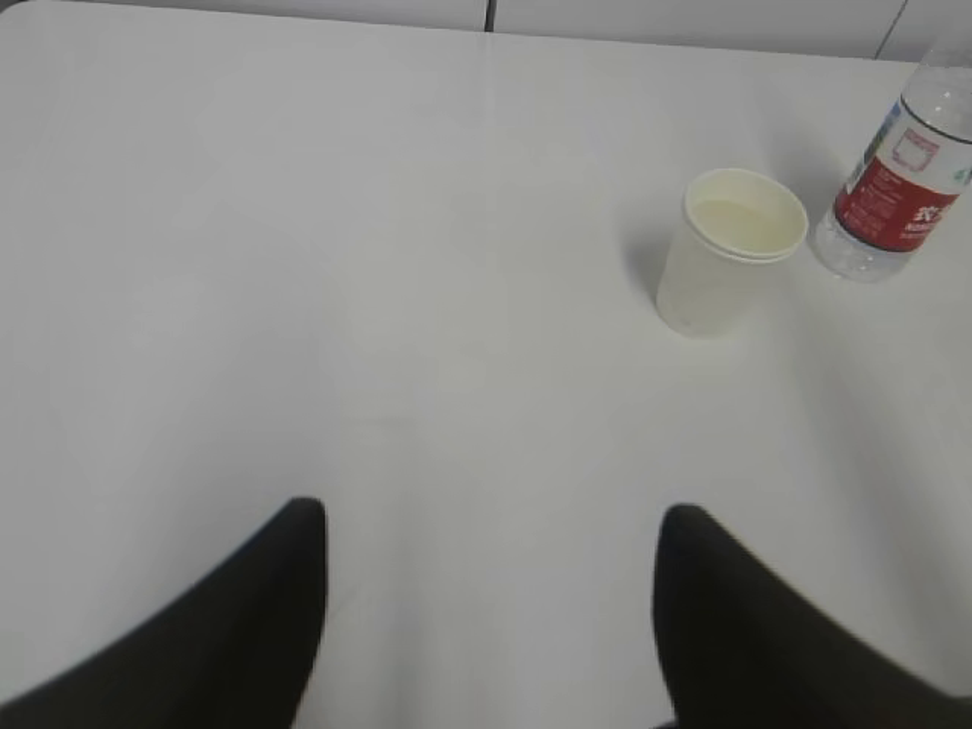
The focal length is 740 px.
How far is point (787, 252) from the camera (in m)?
0.39
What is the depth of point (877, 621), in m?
0.36
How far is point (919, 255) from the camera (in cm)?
54.0
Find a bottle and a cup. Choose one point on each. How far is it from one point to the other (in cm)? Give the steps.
Bottle: at (913, 170), depth ≈ 42.7 cm
Cup: at (744, 224), depth ≈ 41.2 cm
Offset across the image ≈ 10.5 cm
Depth offset = 42.7 − 41.2 = 1.5 cm
Total distance = √(offset across the image² + depth offset²) = √(10.5² + 1.5²) = 10.6 cm
